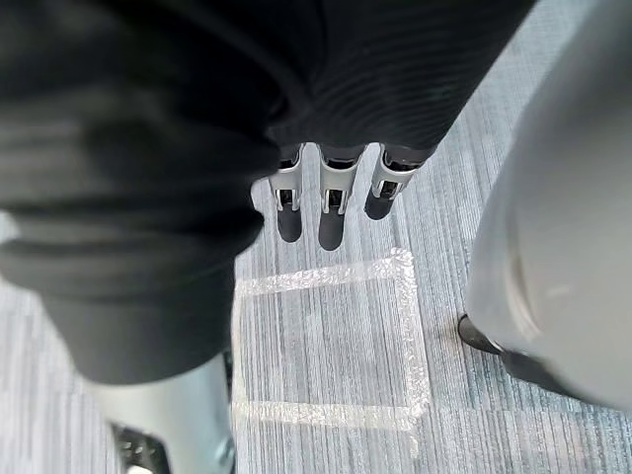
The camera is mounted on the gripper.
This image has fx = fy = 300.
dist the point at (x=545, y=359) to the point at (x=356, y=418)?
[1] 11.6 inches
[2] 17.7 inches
[2]

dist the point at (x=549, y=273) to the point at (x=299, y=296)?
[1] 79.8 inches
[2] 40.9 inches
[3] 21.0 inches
[3]

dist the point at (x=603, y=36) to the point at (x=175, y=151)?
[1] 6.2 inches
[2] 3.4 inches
[1]

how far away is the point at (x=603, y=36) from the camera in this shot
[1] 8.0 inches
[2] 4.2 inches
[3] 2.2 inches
[2]

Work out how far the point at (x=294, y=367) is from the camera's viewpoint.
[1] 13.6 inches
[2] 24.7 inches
[2]

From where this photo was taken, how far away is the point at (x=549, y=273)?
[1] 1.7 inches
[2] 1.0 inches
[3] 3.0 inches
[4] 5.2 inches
[4]

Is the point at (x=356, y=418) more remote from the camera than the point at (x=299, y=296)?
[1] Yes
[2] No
[2]

